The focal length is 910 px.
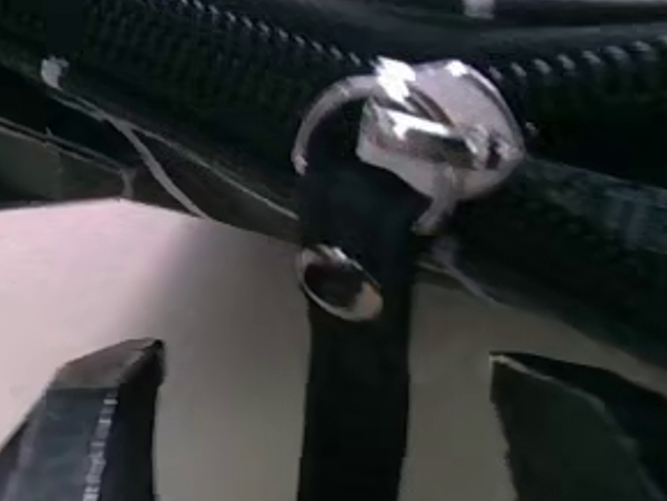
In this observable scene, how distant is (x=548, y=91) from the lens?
3.16 inches

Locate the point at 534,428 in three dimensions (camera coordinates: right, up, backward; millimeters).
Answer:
(19, -17, -90)

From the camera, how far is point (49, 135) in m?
0.095

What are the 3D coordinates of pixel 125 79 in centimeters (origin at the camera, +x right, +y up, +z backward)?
(-2.0, 1.7, -8.7)

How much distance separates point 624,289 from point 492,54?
24mm

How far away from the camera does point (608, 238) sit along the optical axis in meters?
0.084

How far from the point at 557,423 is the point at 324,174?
0.032m

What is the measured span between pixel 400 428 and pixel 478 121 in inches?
1.16

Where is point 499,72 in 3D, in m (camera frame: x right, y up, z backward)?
(0.014, 0.016, -0.082)

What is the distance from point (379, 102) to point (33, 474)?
0.042m

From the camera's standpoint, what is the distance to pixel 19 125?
9.3 cm

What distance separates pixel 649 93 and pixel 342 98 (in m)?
0.026

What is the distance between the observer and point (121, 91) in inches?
3.46

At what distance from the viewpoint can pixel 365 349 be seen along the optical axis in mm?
83

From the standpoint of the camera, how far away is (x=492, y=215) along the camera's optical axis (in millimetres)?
85

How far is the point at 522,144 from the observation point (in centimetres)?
8.3

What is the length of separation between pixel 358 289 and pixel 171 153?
26 millimetres

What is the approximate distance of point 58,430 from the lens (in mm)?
71
